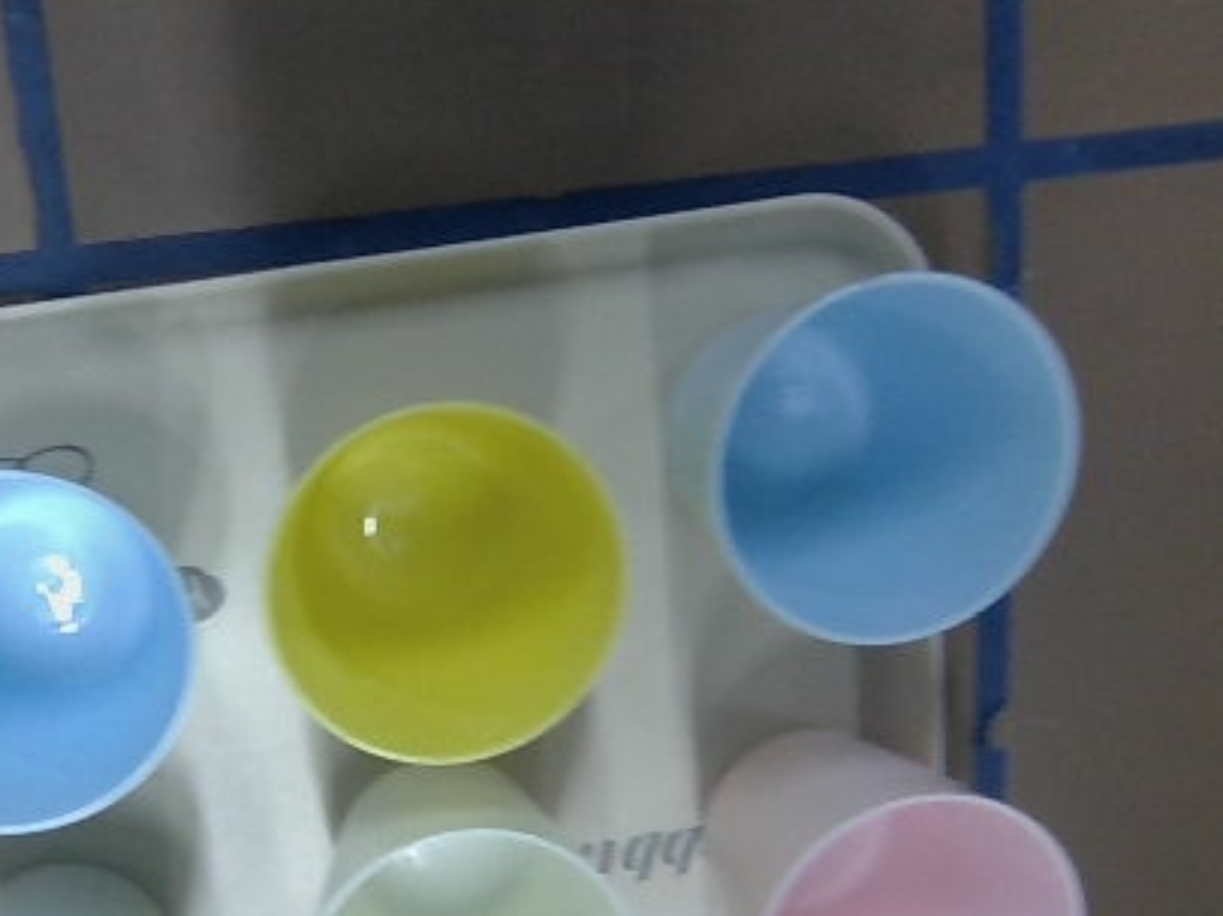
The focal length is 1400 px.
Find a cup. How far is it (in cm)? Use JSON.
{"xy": [875, 441], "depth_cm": 33.8}
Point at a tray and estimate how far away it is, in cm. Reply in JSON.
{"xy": [179, 396], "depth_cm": 35.0}
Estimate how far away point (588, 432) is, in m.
0.36
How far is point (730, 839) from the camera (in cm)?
35.3
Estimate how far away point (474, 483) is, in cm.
33.9
